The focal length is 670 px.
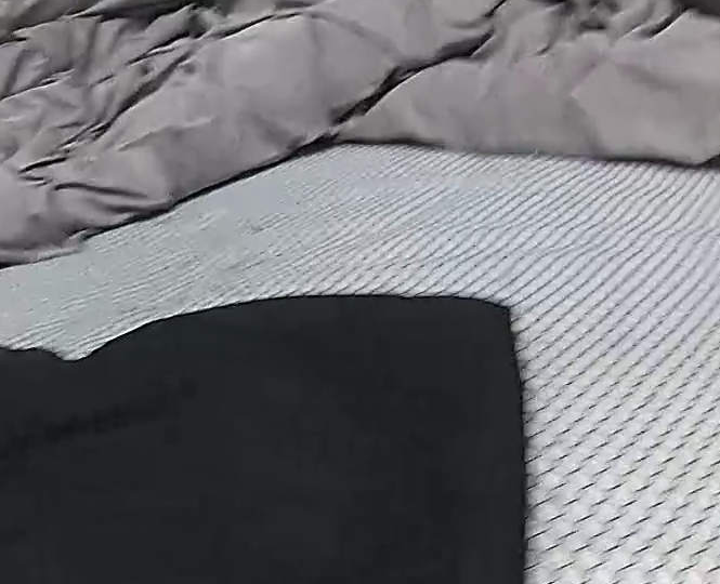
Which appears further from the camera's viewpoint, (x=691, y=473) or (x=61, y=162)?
(x=61, y=162)

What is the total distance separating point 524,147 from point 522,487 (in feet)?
1.23

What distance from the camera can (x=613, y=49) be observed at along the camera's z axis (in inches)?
20.19

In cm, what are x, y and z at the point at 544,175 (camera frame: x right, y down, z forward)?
(14.2, -9.3, 49.6)

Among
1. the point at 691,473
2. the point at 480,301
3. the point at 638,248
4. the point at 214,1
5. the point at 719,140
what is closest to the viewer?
the point at 691,473

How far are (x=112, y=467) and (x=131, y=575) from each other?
0.05 m

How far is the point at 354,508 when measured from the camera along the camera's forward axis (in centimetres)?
21.3

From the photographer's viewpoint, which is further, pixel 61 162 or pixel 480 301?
pixel 61 162

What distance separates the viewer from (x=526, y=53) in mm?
552

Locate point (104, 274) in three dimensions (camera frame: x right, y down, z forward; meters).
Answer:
(-0.201, -0.019, 0.503)

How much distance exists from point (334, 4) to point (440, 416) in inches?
19.43

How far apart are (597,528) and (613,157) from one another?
368 millimetres

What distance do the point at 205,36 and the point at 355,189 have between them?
309mm

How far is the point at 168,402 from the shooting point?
0.26 meters

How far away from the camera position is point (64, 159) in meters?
0.60

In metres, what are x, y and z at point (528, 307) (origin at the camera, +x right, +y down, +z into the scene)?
(0.089, 0.006, 0.345)

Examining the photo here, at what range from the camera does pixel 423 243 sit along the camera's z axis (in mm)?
428

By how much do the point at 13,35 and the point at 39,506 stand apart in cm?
70.3

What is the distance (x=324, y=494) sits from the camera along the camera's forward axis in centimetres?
21.9

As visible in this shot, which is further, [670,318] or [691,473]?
[670,318]

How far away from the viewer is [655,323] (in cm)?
31.7

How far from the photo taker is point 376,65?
59.7cm

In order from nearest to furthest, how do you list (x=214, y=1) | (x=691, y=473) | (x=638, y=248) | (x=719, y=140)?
(x=691, y=473) < (x=638, y=248) < (x=719, y=140) < (x=214, y=1)
